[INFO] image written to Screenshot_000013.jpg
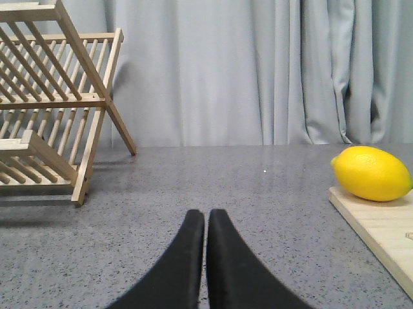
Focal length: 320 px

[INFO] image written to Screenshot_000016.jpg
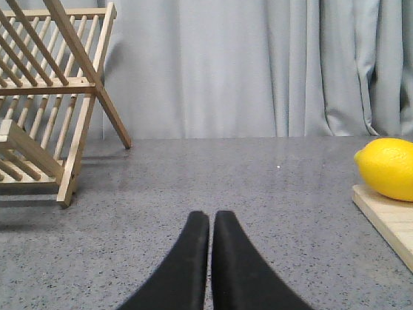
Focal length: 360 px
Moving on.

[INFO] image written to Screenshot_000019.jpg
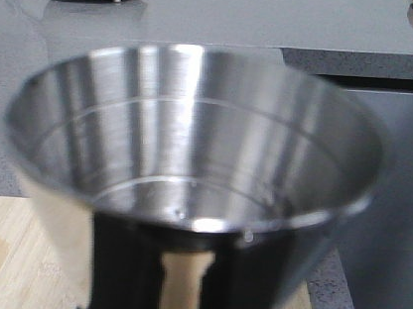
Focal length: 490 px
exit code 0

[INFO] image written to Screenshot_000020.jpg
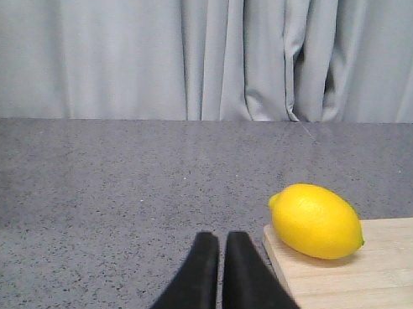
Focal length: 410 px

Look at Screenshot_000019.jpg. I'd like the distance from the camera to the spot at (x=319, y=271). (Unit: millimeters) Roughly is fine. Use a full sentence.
The spot at (x=319, y=271) lies at roughly 332 mm from the camera.
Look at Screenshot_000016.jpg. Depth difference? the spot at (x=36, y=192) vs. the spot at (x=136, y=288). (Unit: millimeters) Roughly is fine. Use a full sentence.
How much farther the spot at (x=36, y=192) is than the spot at (x=136, y=288) from the camera: 213 mm.
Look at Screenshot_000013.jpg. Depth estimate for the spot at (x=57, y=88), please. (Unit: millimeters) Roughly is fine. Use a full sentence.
The z-distance from the camera to the spot at (x=57, y=88) is 505 mm.
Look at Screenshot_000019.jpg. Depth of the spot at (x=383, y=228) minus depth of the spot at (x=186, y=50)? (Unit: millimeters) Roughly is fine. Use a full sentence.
Taking the spot at (x=186, y=50) as the reference, the spot at (x=383, y=228) is farther away by 814 mm.
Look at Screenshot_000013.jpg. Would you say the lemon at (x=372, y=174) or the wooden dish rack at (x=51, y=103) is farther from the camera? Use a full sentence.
Between the lemon at (x=372, y=174) and the wooden dish rack at (x=51, y=103), the one lying at greater depth is the wooden dish rack.
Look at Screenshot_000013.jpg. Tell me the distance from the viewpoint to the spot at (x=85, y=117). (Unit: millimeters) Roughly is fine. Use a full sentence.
The spot at (x=85, y=117) sits 550 mm from the camera.
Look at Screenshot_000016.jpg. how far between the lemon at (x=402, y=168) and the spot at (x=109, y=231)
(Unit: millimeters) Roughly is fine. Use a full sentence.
The distance separating the lemon at (x=402, y=168) and the spot at (x=109, y=231) is roughly 310 mm.
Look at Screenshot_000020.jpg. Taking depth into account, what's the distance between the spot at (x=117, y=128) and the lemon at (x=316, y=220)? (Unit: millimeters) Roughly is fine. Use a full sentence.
As the crow flies, the spot at (x=117, y=128) to the lemon at (x=316, y=220) is 411 mm.
